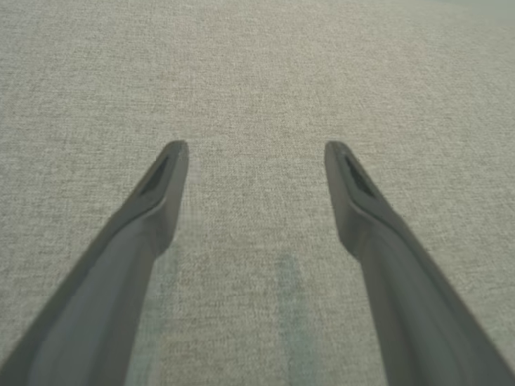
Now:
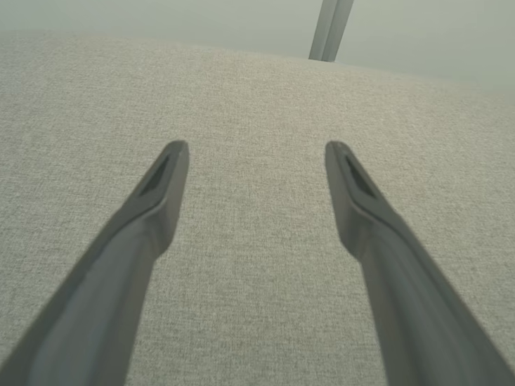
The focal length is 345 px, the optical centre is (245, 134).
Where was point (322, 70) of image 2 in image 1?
out of view
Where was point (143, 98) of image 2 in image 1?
[17, 47]
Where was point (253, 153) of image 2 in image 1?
[198, 132]
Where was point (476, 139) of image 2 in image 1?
[507, 83]
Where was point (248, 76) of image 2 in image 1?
[192, 3]
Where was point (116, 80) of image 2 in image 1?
out of view
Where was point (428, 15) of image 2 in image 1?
out of view
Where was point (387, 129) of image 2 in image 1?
[395, 75]
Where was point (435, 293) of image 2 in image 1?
on the gripper
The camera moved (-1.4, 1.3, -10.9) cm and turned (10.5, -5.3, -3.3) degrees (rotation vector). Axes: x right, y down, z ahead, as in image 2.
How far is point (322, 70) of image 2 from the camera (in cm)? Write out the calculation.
Match in image 1: out of view, so can't triangulate
Estimated depth ≈ 43.0 cm
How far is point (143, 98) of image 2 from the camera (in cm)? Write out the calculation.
Match in image 1: (17, 47)
Lens distortion: small
With the camera's turn undone = (17, 47) rotated by (-10.5, 5.3, 3.3) degrees = (69, 104)
Shift in x = 69 - 143 = -74 px
Pixels from centre = 69 - 245 = -176 px
Depth = (focal length · move right - pixels from centre · move ahead) / shift = (345 · (-1.4) - (-176) · (-10.9)) / (-74) = (-483 - 1918.4) / (-74) = -2401.4 / (-74) = 32.5 cm
